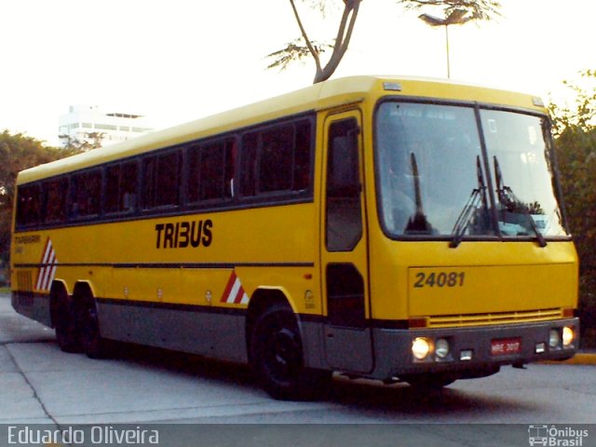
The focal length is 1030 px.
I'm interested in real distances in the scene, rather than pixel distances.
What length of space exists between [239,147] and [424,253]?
3215 millimetres

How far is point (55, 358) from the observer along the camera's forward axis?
15.5 m

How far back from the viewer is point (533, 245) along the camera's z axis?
9758 mm

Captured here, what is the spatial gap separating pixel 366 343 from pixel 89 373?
550cm

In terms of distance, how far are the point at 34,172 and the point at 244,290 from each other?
8.99 metres

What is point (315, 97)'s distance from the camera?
33.4 ft

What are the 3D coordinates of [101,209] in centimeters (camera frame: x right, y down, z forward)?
(-294, -22, 1539)

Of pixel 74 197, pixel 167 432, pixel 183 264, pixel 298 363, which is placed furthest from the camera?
pixel 74 197

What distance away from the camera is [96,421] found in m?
9.33

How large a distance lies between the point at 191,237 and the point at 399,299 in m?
4.14

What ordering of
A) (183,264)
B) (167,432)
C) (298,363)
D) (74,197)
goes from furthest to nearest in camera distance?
(74,197) > (183,264) > (298,363) > (167,432)

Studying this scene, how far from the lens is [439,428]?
347 inches

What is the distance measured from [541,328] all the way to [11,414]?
5.10 metres

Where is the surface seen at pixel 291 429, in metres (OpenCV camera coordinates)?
(-0.06, 1.76, 8.77)

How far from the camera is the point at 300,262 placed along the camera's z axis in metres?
10.1

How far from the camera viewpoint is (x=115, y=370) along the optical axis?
13945 mm

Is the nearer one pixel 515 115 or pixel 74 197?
pixel 515 115

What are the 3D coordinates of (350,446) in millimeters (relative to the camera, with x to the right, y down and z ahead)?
(409, 1734, 7973)

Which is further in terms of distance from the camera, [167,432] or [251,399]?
[251,399]

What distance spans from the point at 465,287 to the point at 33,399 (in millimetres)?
4785

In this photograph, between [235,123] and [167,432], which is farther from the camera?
[235,123]

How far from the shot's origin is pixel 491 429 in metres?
8.72

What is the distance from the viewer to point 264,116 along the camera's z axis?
1104cm
